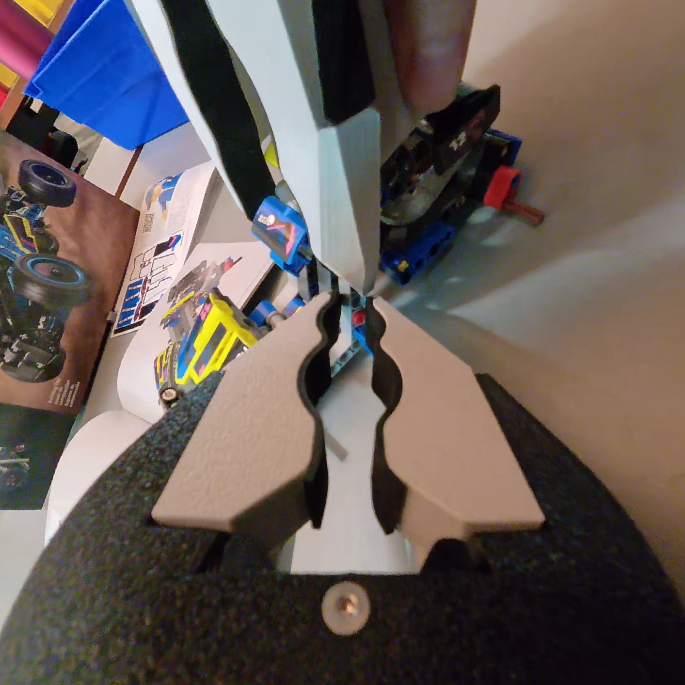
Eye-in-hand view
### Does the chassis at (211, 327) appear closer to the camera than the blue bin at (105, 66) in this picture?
Yep

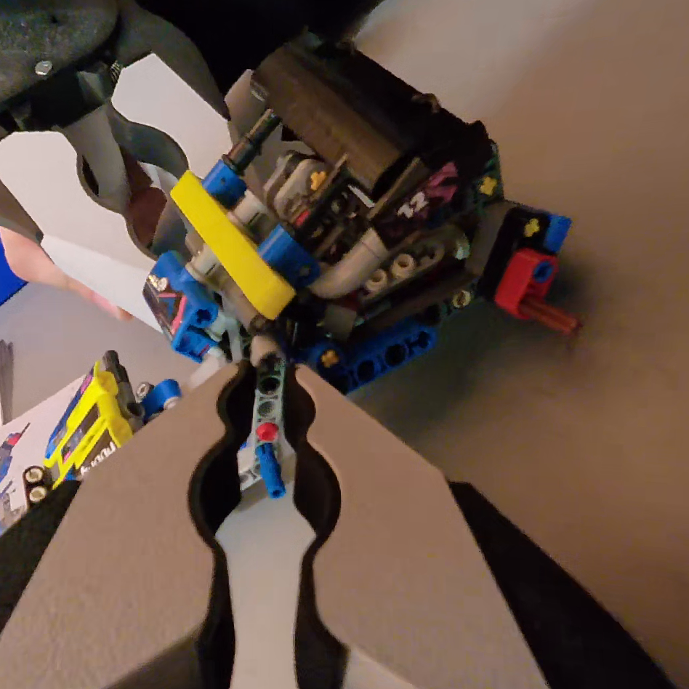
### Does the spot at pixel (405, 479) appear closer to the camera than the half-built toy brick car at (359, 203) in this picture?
Yep

